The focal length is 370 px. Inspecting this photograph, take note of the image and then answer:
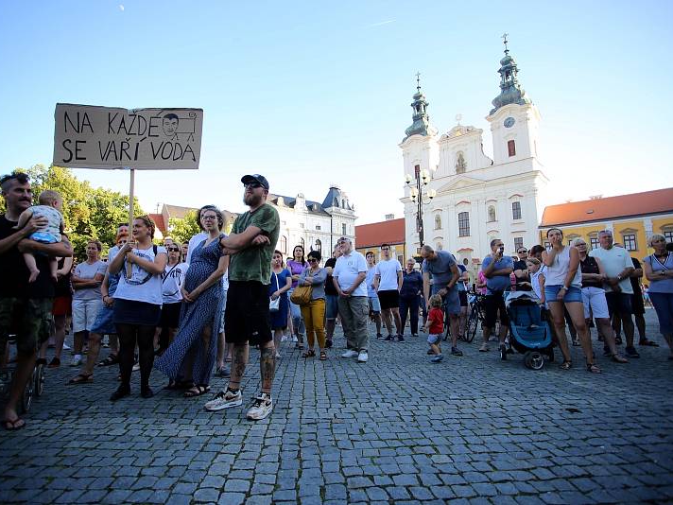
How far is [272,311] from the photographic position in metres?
6.36

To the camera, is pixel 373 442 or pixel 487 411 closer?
pixel 373 442

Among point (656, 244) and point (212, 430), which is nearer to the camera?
point (212, 430)

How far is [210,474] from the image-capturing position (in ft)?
7.19

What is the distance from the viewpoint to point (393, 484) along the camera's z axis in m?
2.14

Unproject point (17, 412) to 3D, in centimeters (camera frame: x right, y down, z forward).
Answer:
(-288, 144, 316)

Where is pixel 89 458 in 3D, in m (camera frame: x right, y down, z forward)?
(-1.65, 1.37, 2.37)

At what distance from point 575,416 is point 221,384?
376 centimetres

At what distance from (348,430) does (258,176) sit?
2.48 meters

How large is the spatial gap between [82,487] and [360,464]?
164cm

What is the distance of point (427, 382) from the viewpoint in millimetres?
4598

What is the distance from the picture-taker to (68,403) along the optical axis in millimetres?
3543

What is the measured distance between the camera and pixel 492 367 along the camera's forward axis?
18.4ft

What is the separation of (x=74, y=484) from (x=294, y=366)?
3.79 meters

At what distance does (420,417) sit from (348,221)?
240 feet

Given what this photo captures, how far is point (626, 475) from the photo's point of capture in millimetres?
2278

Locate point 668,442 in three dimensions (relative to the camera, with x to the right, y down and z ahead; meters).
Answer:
(2.37, 1.36, 2.73)

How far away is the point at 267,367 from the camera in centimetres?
348

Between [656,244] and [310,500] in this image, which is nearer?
[310,500]

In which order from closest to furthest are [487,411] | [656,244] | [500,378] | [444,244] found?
1. [487,411]
2. [500,378]
3. [656,244]
4. [444,244]

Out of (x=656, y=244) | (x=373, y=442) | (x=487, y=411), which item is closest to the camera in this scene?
(x=373, y=442)

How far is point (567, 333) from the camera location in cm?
1060

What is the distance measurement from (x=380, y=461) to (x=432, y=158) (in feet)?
177
